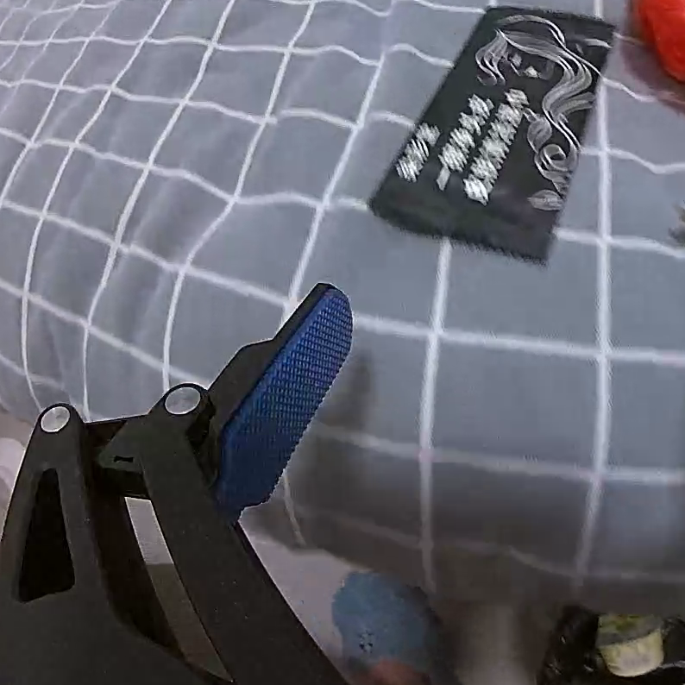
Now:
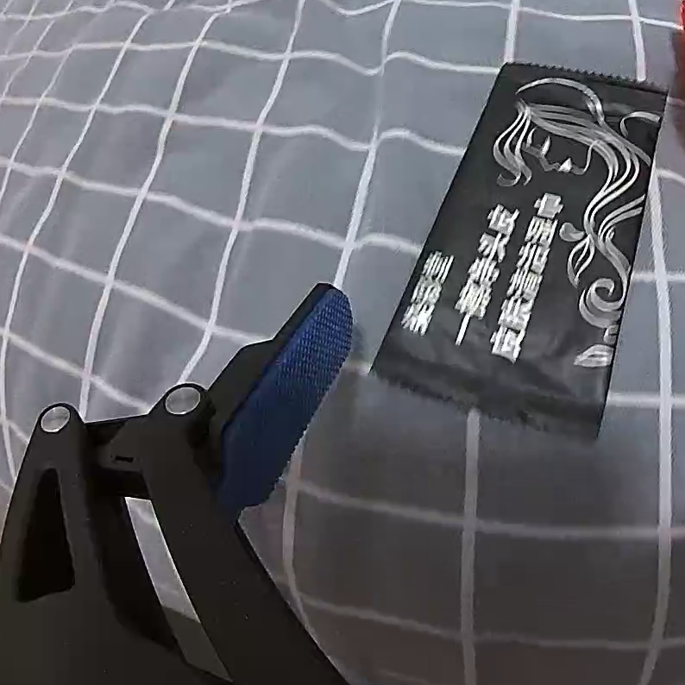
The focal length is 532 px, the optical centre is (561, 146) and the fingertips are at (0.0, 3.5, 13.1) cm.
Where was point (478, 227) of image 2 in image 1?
[459, 109]
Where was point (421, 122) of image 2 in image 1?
[420, 42]
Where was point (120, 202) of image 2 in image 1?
[164, 107]
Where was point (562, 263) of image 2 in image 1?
[524, 134]
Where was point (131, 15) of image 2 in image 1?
out of view
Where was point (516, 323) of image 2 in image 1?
[486, 175]
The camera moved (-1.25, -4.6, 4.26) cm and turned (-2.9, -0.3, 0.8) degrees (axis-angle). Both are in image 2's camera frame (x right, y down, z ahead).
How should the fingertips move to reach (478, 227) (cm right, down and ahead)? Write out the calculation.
Same point in image 1: (459, 109)
Lens distortion: small
Corrected for the turn = (459, 109) rotated by (2.9, 0.3, -0.8) degrees = (461, 83)
Disparity in y = 83 - 227 = -144 px
Pixels from centre = 83 - 146 = -63 px
Depth = (focal length * move down - pixels from centre * move ahead) / disparity = (532 * (-4.6) - (-63) * 4.26) / (-144) = (-2447.2 - (-268.38)) / (-144) = -2178.82 / (-144) = 15.1 cm
Right of the camera = (x - centre x) * depth / focal length = (478 - 561) * 15.1 / 532 = -2.4 cm
Down from the camera = (y - centre y) * depth / focal length = (227 - 146) * 15.1 / 532 = 2.3 cm
From the fingertips = (right, down, depth) - fingertips = (-2.4, 2.3, 15.1) - (0.0, 3.5, 13.1) = (-2.4, -1.2, 2.0) cm
Between the fingers? no
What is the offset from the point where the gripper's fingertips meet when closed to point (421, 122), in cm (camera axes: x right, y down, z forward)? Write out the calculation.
Same point in image 1: (420, 42)
Lens distortion: small
Corrected for the turn = (420, 42) rotated by (2.9, 0.3, -0.8) degrees = (420, 16)
Disparity in y = 16 - 122 = -106 px
Pixels from centre = 16 - 146 = -130 px
Depth = (focal length * move down - pixels from centre * move ahead) / disparity = (532 * (-4.6) - (-130) * 4.26) / (-106) = (-2447.2 - (-553.8)) / (-106) = -1893.4 / (-106) = 17.9 cm
Right of the camera = (x - centre x) * depth / focal length = (421 - 561) * 17.9 / 532 = -4.7 cm
Down from the camera = (y - centre y) * depth / focal length = (122 - 146) * 17.9 / 532 = -0.8 cm
From the fingertips = (right, down, depth) - fingertips = (-4.7, -0.8, 17.9) - (0.0, 3.5, 13.1) = (-4.7, -4.3, 4.8) cm
Between the fingers? no
